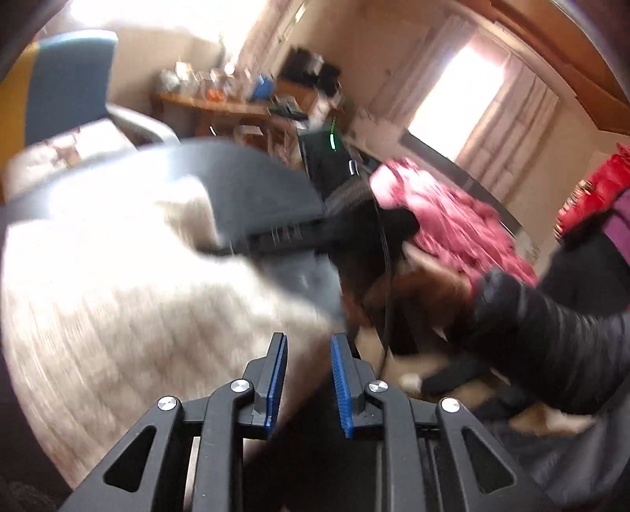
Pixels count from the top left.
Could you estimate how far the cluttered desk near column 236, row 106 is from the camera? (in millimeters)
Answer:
About 982 mm.
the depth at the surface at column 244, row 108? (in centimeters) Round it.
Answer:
About 103 cm.
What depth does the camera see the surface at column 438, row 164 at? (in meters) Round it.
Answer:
About 2.18 m.
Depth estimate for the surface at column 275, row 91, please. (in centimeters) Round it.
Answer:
About 161 cm.
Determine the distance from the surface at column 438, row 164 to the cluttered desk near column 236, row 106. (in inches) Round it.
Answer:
About 86 in.
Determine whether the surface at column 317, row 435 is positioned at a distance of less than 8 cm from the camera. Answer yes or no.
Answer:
No.
